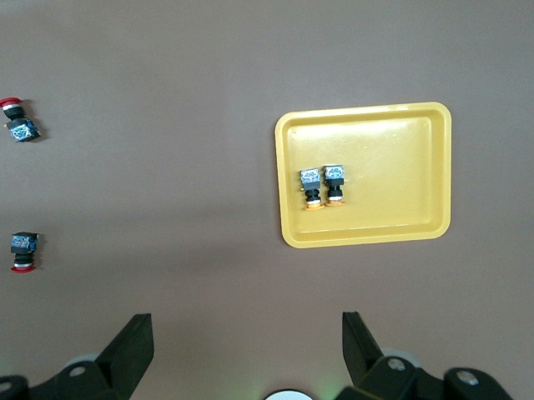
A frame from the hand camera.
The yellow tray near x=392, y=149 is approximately 13.1 inches in width.
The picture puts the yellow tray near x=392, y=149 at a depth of 25.2 inches.
